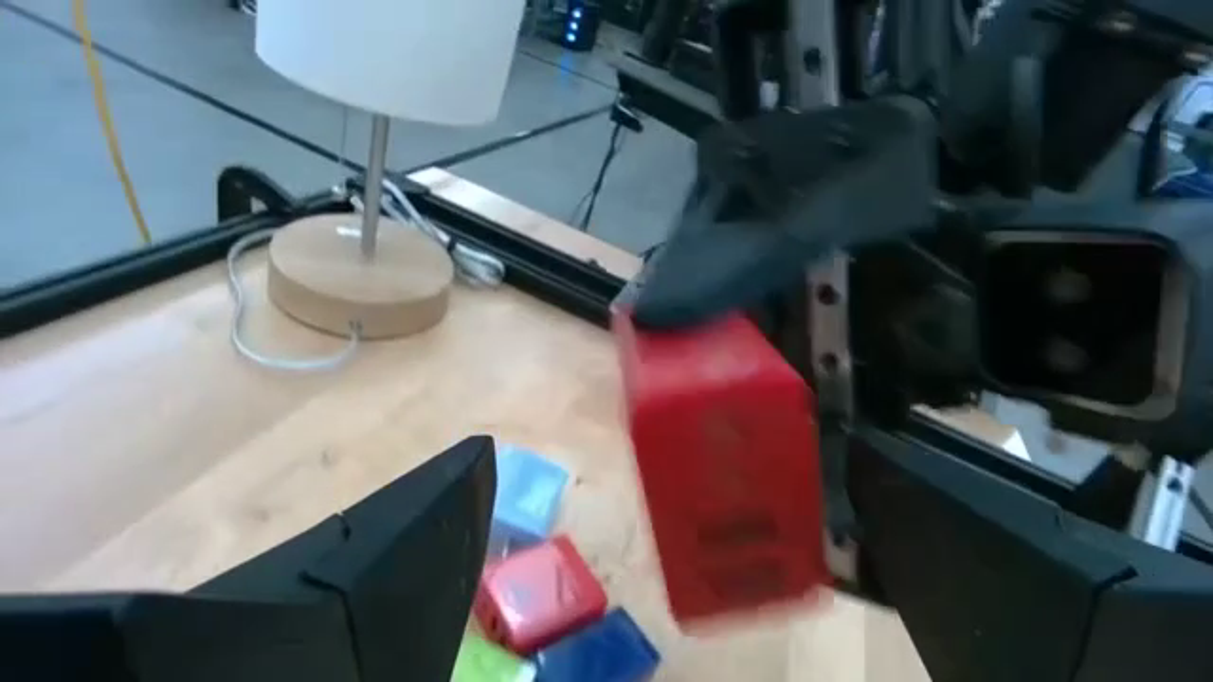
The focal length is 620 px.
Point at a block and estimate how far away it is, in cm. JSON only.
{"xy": [724, 465], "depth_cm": 9.6}
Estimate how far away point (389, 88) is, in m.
0.357
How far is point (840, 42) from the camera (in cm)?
15.4
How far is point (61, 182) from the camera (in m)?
1.990
